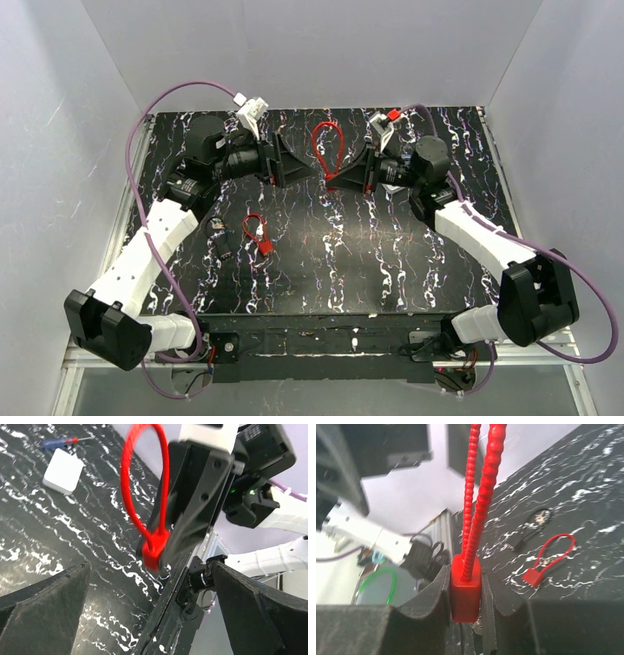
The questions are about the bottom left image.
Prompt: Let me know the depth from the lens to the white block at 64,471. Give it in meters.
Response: Roughly 0.493 meters from the viewpoint.

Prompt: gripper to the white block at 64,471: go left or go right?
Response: The answer is left.

